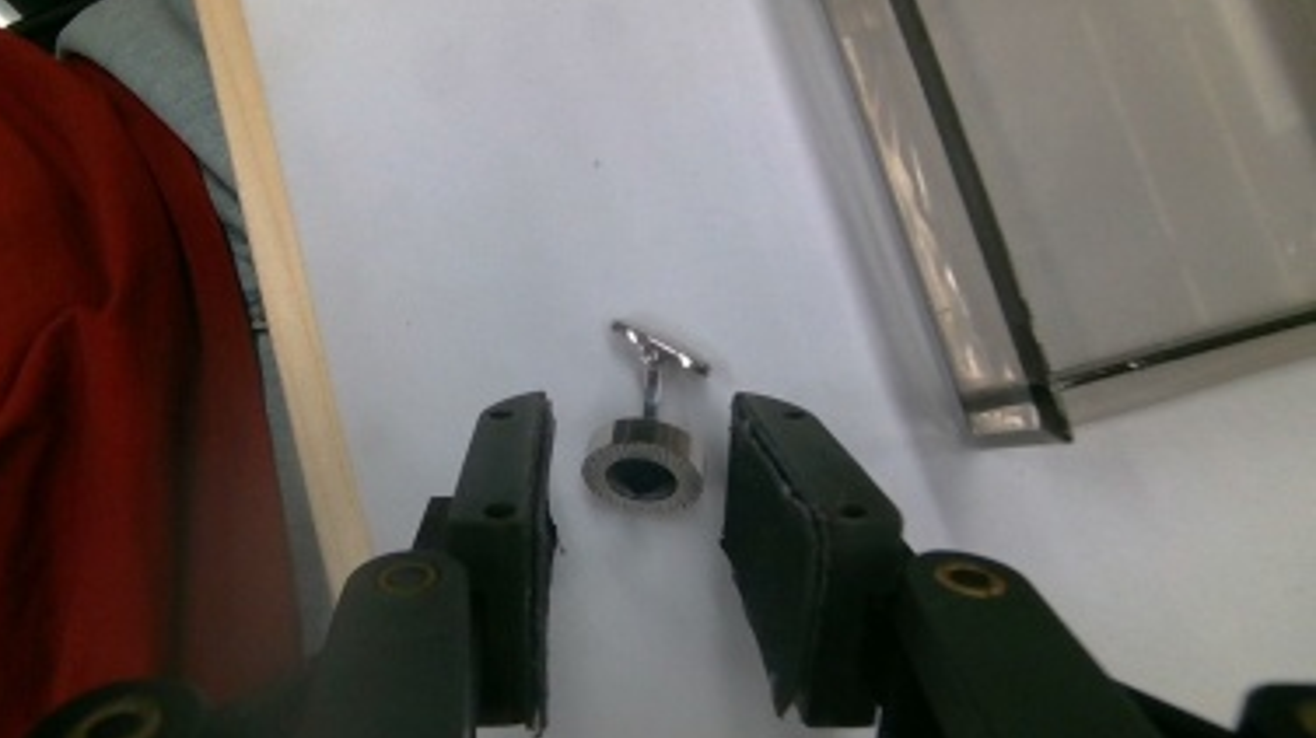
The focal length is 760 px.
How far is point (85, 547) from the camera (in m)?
0.206
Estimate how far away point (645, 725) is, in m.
0.120
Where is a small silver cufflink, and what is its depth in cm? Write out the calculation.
Pixel: (642, 463)
Endpoints: (635, 507), (671, 343)
Span in the image = √((671 − 635)² + (507 − 343)²) = 168 px
True span ≈ 2.6 cm
Depth = focal length × true span ÷ span in the image = 760 × 2.6 ÷ 168 = 11.8 cm
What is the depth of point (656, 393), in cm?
12.0
